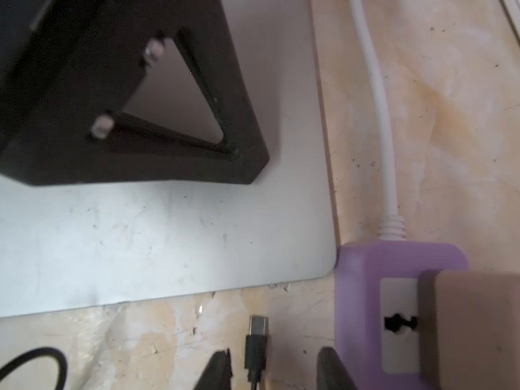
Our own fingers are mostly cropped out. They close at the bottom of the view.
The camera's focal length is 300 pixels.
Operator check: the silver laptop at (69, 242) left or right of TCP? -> left
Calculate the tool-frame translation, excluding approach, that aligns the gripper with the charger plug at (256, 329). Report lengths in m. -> 0.007 metres left / 0.022 metres down
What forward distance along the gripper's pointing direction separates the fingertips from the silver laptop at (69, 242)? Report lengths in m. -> around 0.043 metres
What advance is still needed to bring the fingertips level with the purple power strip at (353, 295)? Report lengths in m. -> around 0.036 metres
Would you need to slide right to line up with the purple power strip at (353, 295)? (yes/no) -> yes
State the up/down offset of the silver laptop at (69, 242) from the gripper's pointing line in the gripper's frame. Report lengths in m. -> 0.019 metres up
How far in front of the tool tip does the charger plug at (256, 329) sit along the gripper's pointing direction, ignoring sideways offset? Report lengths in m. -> around 0.038 metres
